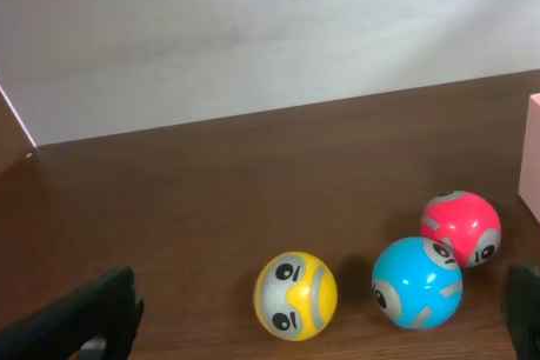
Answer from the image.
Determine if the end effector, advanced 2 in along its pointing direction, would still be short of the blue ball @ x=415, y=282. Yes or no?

Yes.

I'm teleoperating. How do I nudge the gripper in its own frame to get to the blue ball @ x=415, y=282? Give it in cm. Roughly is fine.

6 cm to the right, 10 cm down, 10 cm forward.

